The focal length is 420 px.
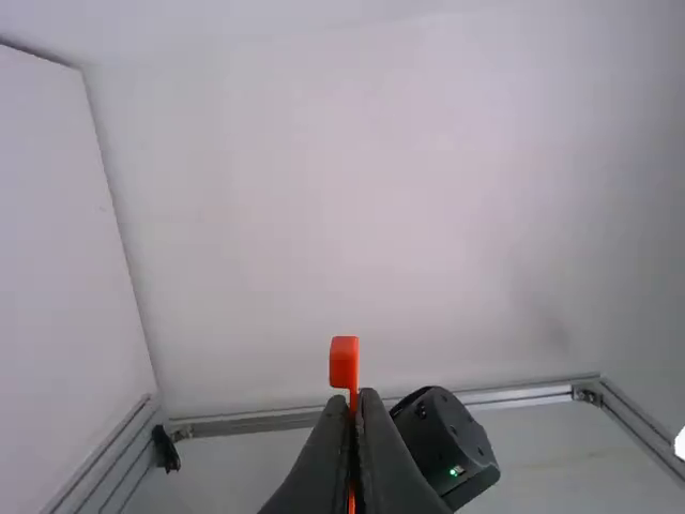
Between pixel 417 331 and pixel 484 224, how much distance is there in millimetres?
273

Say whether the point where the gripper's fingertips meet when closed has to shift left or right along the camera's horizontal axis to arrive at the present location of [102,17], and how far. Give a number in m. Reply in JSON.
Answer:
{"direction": "left", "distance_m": 0.370}

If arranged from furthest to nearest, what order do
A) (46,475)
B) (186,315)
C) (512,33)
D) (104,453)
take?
1. (186,315)
2. (512,33)
3. (104,453)
4. (46,475)

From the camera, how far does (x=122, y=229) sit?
2.906 ft

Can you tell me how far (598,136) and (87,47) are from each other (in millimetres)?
968

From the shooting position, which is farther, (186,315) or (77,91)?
(186,315)

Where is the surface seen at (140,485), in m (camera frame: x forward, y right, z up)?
(0.792, -0.404, -0.430)

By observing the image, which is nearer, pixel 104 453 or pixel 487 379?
pixel 104 453

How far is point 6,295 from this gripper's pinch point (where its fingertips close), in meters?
0.688

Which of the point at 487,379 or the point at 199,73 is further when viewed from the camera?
the point at 487,379

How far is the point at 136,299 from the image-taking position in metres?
0.917

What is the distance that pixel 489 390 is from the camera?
3.015 ft

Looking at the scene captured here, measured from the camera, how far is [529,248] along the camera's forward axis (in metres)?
0.886

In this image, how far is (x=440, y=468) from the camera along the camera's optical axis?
9.58 inches

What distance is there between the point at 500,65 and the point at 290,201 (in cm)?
49.1

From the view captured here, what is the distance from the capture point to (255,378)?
0.958m

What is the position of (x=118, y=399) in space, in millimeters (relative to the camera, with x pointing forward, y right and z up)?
(809, -456, -271)

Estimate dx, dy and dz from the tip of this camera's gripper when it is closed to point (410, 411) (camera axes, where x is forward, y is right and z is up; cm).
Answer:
(16.5, 3.6, -5.9)

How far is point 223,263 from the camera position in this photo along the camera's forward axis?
2.956ft

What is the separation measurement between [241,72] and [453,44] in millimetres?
413

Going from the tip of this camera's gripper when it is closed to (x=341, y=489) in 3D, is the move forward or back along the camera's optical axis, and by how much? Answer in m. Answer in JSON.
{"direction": "back", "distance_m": 0.038}

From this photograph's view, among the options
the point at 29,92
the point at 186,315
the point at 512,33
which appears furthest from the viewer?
the point at 186,315

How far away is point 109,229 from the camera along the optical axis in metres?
0.844

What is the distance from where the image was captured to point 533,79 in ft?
2.649

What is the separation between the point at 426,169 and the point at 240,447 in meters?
0.745

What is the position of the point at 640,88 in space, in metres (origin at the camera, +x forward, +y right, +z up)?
(0.811, 0.566, 0.338)

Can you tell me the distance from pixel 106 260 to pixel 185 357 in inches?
10.86
